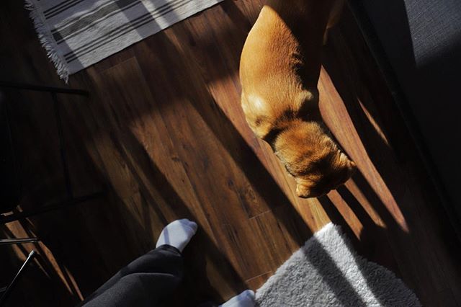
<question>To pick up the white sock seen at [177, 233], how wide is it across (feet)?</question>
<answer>0.3</answer>
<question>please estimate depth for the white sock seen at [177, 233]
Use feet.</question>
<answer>6.2</answer>
